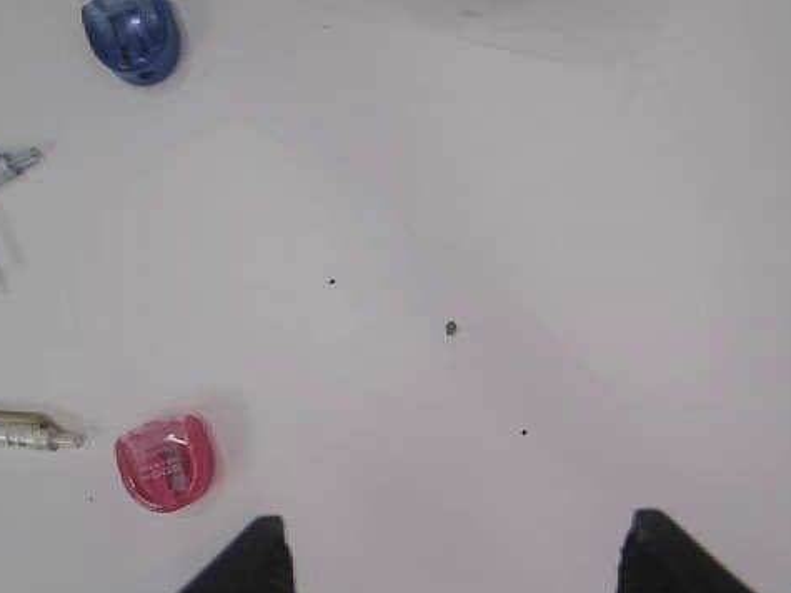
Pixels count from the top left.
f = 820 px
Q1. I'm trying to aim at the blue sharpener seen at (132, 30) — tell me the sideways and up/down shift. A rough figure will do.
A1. Left: 13 centimeters, then up: 6 centimeters.

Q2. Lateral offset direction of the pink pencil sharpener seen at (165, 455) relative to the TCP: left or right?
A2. Left.

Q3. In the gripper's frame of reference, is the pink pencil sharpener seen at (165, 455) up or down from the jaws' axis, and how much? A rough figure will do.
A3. Down: 11 centimeters.

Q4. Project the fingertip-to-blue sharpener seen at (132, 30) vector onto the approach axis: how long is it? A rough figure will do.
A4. 29 centimeters.

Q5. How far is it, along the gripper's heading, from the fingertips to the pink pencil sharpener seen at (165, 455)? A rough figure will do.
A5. 21 centimeters.

